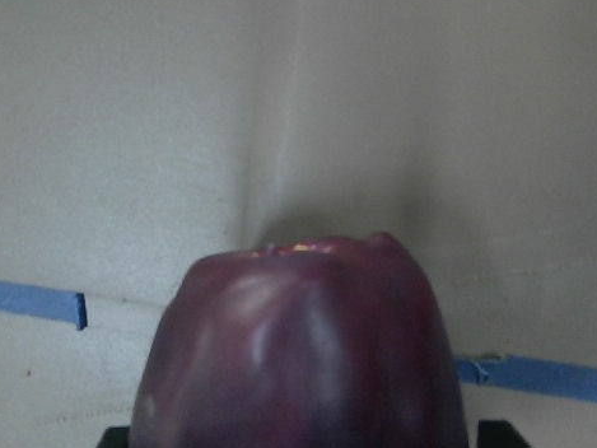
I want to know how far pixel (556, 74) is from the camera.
149 mm

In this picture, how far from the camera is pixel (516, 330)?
162 mm

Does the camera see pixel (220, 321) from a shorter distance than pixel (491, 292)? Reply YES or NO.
YES

